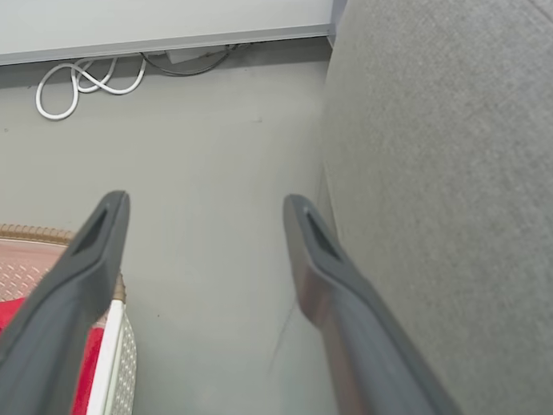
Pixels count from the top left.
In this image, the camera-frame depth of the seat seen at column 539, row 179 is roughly 0.14 m.
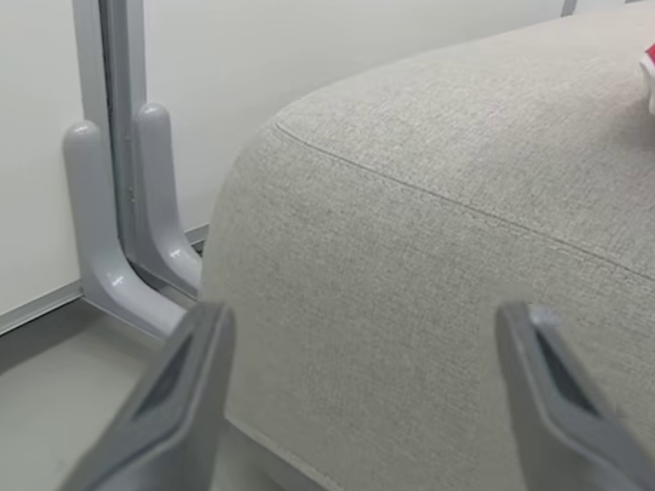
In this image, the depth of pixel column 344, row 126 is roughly 0.42 m.
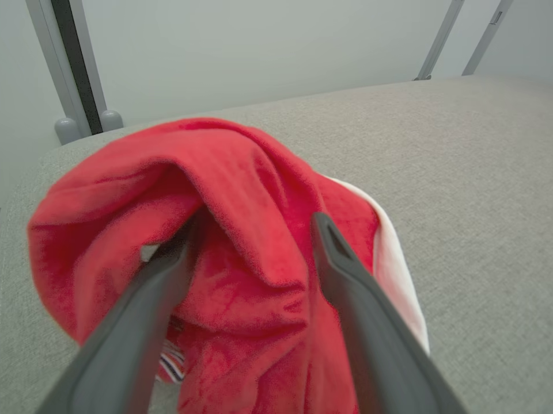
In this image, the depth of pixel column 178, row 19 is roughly 0.49 m.
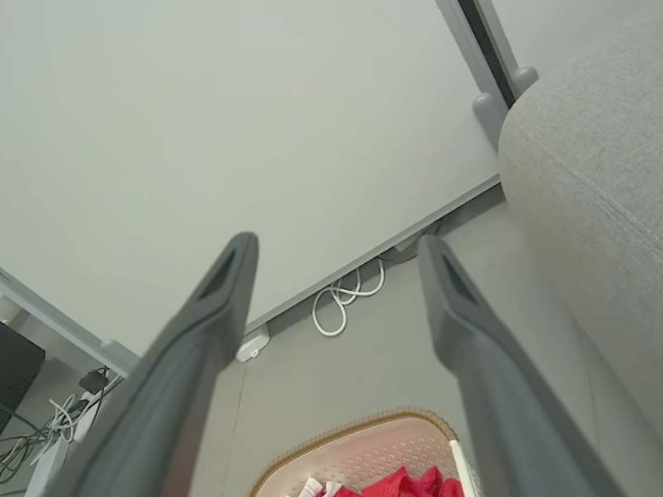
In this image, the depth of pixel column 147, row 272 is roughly 0.84 m.
